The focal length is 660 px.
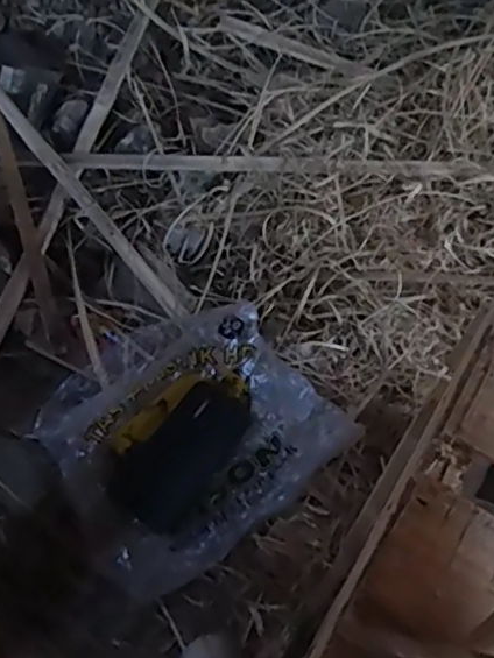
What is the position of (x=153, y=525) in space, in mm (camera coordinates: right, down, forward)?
(-100, 209, 699)

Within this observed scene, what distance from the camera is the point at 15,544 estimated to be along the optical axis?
0.664 metres

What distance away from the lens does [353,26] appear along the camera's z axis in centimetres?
108.4

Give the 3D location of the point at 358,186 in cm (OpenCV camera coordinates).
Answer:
(14.6, -18.6, 87.5)

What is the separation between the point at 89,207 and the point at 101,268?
0.277ft

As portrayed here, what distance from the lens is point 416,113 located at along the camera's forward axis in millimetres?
924

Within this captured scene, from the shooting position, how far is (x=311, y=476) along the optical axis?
26.92 inches

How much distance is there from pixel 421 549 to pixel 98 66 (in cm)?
96.0

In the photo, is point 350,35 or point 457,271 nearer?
point 457,271

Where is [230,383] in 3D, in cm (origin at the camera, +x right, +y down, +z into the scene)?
(-1.9, 6.3, 75.5)

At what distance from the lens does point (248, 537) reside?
0.675 metres

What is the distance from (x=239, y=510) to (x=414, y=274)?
363 millimetres

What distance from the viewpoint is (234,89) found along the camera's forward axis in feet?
3.411

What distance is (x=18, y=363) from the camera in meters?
0.791

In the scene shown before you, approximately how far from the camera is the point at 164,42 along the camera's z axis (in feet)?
3.488

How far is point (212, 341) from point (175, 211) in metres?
0.236

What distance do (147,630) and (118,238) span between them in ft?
1.542

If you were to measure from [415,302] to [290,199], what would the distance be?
0.220 m

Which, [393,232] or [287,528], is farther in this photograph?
[393,232]

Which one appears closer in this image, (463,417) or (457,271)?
(463,417)

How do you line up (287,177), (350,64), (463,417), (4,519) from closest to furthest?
(463,417)
(4,519)
(287,177)
(350,64)

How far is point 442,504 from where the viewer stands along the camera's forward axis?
1.074 ft

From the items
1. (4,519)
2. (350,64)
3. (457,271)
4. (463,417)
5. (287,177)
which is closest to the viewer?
(463,417)
